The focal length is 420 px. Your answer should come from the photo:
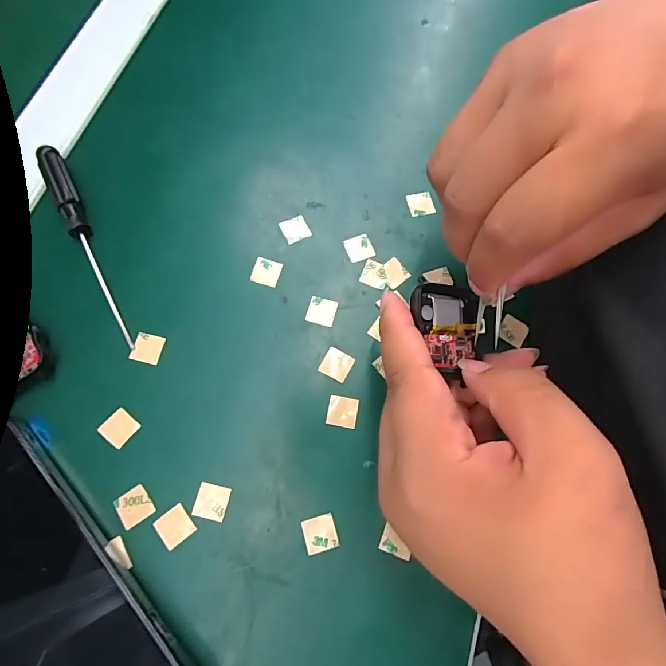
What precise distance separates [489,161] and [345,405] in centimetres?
13.1

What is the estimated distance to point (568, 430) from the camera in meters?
0.145

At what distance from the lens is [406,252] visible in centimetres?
24.9

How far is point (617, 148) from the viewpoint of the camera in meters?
0.126

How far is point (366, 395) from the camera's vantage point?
0.728 ft

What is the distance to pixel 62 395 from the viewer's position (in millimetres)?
214

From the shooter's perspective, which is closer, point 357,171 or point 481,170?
point 481,170

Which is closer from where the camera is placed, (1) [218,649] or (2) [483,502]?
(2) [483,502]

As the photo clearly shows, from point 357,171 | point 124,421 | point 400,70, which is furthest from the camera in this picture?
point 400,70

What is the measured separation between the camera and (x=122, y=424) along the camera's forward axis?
21.2 centimetres

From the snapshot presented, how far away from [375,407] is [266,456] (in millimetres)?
61

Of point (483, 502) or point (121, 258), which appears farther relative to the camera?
point (121, 258)

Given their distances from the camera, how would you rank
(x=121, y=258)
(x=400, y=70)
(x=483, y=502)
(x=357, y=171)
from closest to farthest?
1. (x=483, y=502)
2. (x=121, y=258)
3. (x=357, y=171)
4. (x=400, y=70)

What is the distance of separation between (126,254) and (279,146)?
0.390 ft

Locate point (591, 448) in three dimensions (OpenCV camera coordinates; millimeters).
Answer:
(87, 39, 142)

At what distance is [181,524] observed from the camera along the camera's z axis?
7.87 inches

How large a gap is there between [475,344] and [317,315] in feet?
0.280

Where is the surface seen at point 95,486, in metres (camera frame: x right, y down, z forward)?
(-0.115, 0.074, 0.204)

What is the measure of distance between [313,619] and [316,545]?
0.031 m

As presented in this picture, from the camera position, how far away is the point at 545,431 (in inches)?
5.78

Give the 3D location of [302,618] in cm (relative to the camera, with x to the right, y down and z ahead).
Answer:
(-1.4, 13.0, 19.2)

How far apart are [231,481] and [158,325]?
9.2 cm

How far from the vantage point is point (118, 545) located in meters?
0.196
